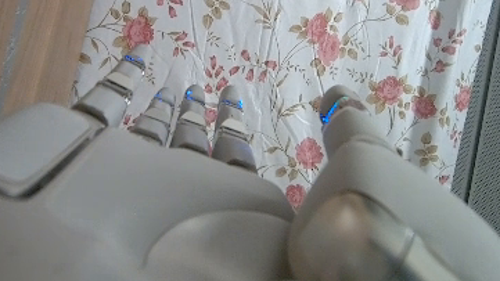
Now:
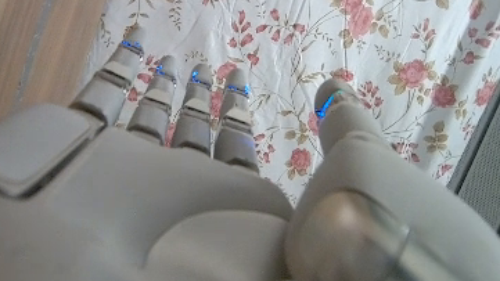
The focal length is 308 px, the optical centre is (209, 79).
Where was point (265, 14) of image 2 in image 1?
[235, 56]
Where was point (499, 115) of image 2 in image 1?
[487, 115]
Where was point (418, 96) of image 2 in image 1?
[399, 111]
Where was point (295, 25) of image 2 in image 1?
[267, 62]
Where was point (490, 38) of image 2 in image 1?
[455, 44]
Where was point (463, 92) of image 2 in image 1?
[441, 100]
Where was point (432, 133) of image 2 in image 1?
[422, 146]
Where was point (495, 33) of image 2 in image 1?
[458, 40]
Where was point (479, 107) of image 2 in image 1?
[461, 112]
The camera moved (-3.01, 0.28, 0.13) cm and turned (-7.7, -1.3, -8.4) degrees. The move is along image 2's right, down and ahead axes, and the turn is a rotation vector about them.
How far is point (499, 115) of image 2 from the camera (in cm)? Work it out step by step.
In image 1: (487, 115)
Lens distortion: small
Without the rotation = (487, 115) rotated by (7.7, 1.3, 8.4) degrees = (490, 115)
Shift in x = 490 - 499 = -9 px, too small to triangulate
Depth by eye ≈ 130.4 cm
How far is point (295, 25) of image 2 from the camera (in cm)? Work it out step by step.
In image 1: (267, 62)
Lens distortion: small
Without the rotation = (267, 62) rotated by (7.7, 1.3, 8.4) degrees = (280, 29)
Shift in x = 280 - 295 = -15 px
Pixels from centre = 280 - 209 = 71 px
Depth = (focal length * move right - pixels from centre * move ahead) / shift = (308 * (-3.01) - 71 * 0.13) / (-15) = (-927.08 - 9.23) / (-15) = -936.31 / (-15) = 62.4 cm
